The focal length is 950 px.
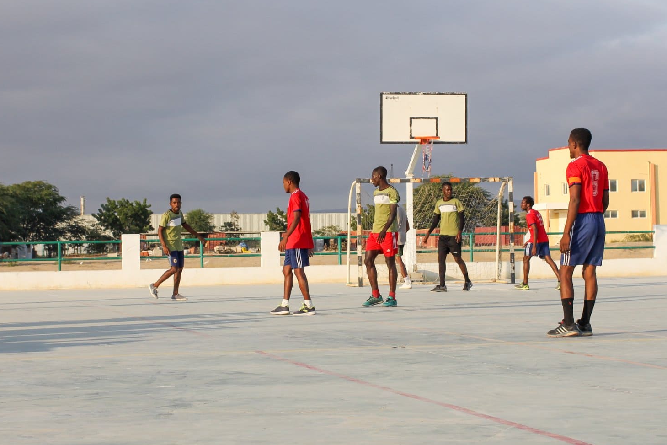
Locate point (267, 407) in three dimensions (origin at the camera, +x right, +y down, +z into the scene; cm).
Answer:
(-39, 110, 567)

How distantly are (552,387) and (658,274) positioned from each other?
25.0m

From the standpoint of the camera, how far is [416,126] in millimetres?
25391

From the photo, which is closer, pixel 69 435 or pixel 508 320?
pixel 69 435

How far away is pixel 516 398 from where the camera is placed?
5.95 meters

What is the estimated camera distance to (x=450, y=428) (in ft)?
16.4

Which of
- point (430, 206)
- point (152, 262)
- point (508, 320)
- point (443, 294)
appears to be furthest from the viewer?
point (152, 262)

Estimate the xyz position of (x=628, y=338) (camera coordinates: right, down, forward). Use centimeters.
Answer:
(297, 117, 962)

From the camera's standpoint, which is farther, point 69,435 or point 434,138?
point 434,138

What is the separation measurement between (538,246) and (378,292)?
5.59 metres

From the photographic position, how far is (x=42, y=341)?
986cm

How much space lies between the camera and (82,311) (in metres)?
14.8

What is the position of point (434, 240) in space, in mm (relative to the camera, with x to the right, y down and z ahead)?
(4776, 841, 44954)

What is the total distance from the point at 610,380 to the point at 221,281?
20345 millimetres

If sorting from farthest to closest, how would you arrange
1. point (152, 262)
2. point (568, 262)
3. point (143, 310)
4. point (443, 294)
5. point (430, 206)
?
point (152, 262)
point (430, 206)
point (443, 294)
point (143, 310)
point (568, 262)

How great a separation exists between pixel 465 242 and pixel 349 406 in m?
25.8

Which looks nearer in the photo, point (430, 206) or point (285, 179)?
point (285, 179)

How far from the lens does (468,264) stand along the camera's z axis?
25.0 metres

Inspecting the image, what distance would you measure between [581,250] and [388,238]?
554cm

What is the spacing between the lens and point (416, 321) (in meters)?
11.9

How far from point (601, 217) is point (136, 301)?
33.7 ft

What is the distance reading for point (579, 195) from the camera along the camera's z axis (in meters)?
9.58

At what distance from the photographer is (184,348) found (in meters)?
8.90
